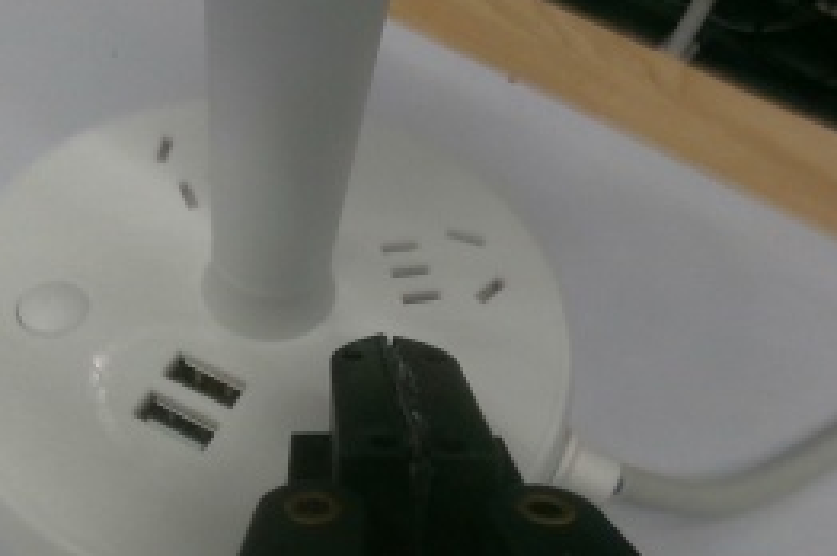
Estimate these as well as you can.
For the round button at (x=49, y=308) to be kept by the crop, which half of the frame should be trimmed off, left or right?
right
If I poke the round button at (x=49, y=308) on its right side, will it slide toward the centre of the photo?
no
